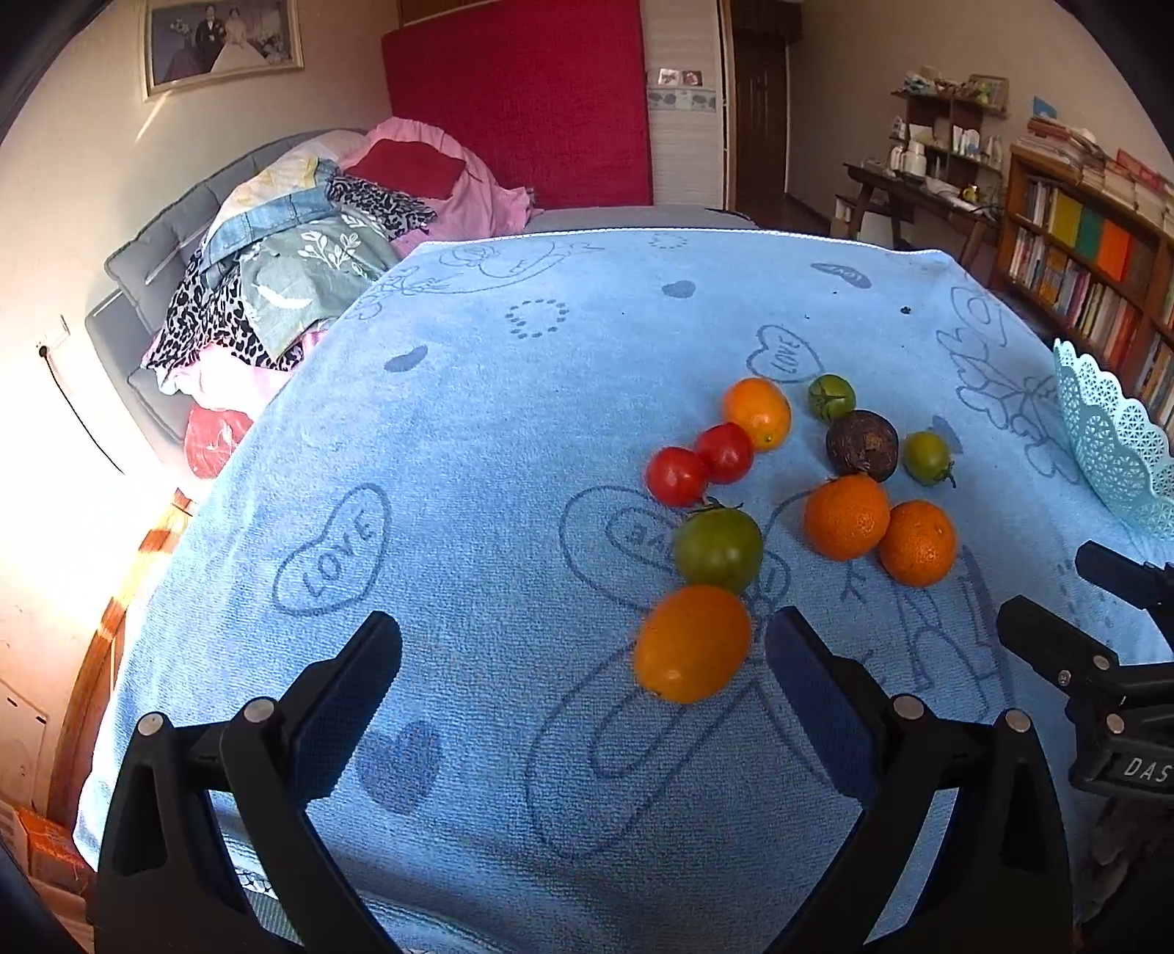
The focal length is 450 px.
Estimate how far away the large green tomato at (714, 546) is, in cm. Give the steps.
Actual span ≈ 3.4 cm
Edge pixels: (674, 538), (763, 557)
Apparent span = sqrt((763 - 674)^2 + (557 - 538)^2) = 91 px
Depth = focal length * actual span / apparent span = 450 * 3.4 / 91 = 16.8 cm
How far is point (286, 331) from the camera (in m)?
0.746
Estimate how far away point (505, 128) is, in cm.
227.2
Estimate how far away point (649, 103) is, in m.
2.280
